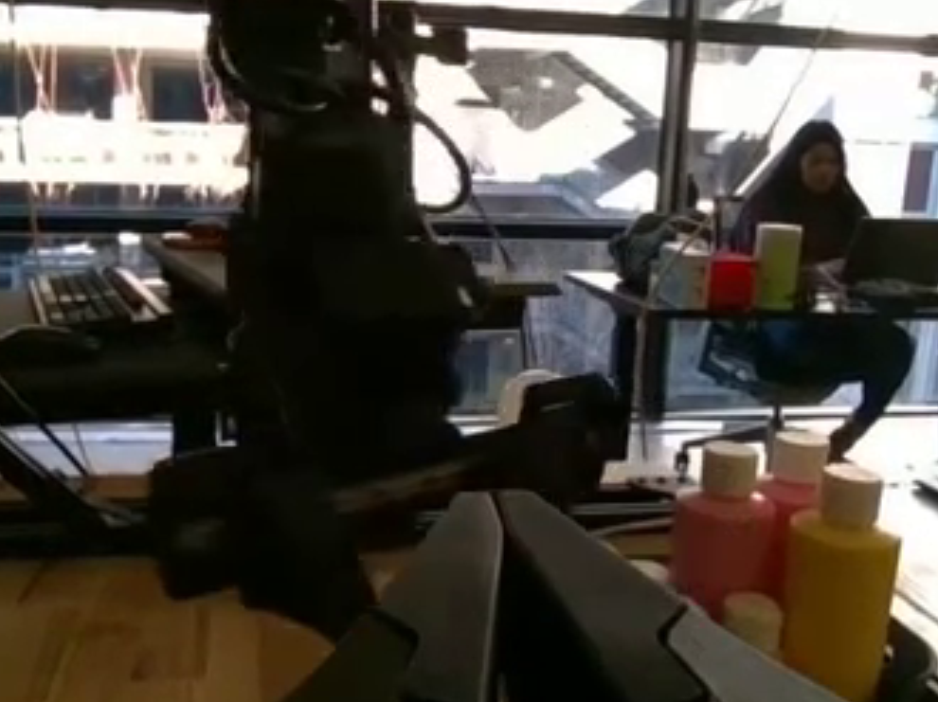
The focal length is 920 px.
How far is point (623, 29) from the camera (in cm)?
355.6
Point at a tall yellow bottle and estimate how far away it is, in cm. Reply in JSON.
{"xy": [842, 552], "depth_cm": 42.1}
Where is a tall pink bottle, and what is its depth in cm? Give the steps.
Pixel: (723, 532)
Edge pixels: (675, 525), (771, 536)
Span in the image = √((771 − 675)² + (536 − 525)²) = 97 px
Actual span ≈ 4.6 cm
Depth = focal length × actual span / span in the image = 920 × 4.6 / 97 = 43.6 cm
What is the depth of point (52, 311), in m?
1.175
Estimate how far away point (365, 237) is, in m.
0.363
